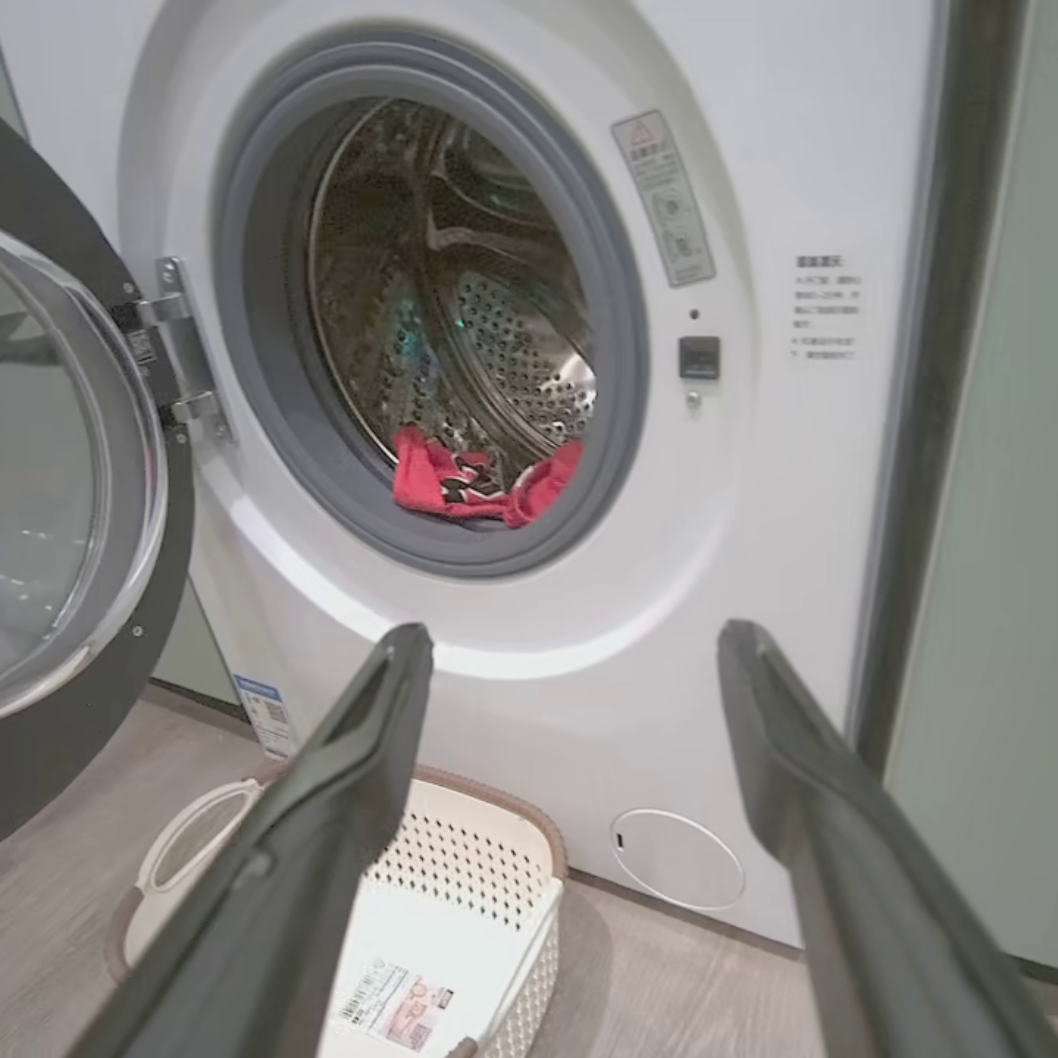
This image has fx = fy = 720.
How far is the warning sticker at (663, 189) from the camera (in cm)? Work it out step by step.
Actual span ≈ 8.4 cm
Opposite edges: (636, 117), (698, 281)
Apparent span = √((698 - 636)² + (281 - 117)²) = 175 px
Depth = focal length · actual span / apparent span = 720 · 8.4 / 175 = 34.6 cm
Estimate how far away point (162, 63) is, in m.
0.45
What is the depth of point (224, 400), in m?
0.59
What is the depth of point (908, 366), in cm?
34.6
